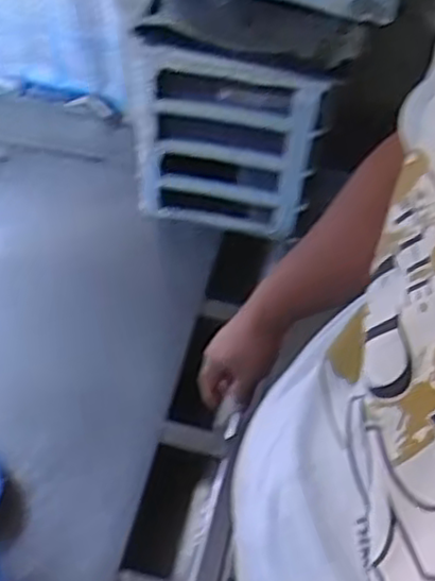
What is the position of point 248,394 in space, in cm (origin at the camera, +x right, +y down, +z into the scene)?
(3.1, 10.5, 74.1)

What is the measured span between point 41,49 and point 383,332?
939 millimetres

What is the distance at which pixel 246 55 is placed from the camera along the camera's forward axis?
81.7 centimetres

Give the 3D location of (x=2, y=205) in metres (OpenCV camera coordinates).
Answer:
(-0.308, -0.121, 1.053)

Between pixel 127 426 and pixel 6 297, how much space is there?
0.816 ft

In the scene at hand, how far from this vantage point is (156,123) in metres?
0.90

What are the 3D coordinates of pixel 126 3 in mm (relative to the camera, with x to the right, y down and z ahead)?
(-117, -365, 968)

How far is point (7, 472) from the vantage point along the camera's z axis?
82.0 cm

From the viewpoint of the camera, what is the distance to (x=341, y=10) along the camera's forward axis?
85.8 centimetres

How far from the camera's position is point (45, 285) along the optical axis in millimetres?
992

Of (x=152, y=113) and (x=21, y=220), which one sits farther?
(x=21, y=220)

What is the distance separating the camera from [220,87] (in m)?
0.86

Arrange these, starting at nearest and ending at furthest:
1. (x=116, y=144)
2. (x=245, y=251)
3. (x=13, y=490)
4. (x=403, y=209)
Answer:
(x=403, y=209)
(x=13, y=490)
(x=245, y=251)
(x=116, y=144)

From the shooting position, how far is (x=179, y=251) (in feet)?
3.35

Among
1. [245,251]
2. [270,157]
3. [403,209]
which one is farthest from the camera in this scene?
[245,251]

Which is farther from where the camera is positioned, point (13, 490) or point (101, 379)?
point (101, 379)

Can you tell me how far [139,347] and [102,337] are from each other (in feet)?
0.17

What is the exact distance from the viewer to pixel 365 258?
0.63 metres

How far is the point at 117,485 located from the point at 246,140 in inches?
17.06

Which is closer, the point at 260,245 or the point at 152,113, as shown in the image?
the point at 152,113

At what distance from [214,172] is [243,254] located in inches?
4.91

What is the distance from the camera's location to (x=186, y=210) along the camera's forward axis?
1011 millimetres

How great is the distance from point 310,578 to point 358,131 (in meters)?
0.69
